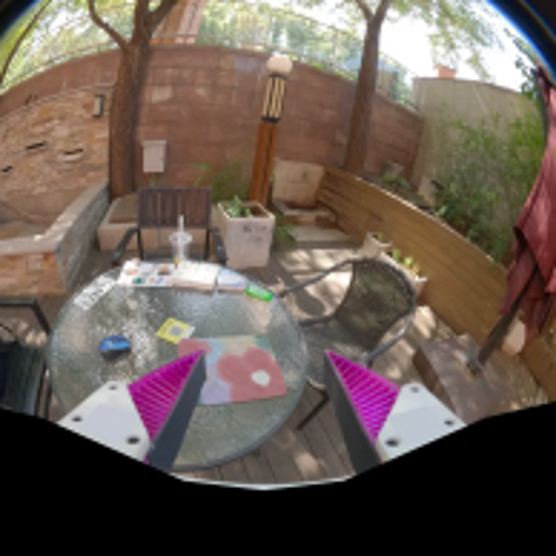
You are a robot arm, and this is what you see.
### Distance of the white planter at pixel (245,230) from the lens (cm)?
Approx. 207 cm.

### Has the brick wall at pixel (202,116) got more than 400 cm of space between it and the camera? Answer yes or no.
No.

### the depth at the point at (305,187) (cm)?
Approx. 387 cm.

### what depth is the small white mouse at pixel (259,379) at
[cm]
Approx. 59 cm.

### For this image, determine the depth of the point at (474,273). [cm]
Approx. 180 cm.

### If I'm looking through this camera, how far away is the point at (253,176) (cm)?
Approx. 246 cm.

### What's the depth to the point at (187,437) (cm)?
Approx. 42 cm.

### What distance is the point at (359,207) from the camera at (cm)?
Approx. 320 cm.

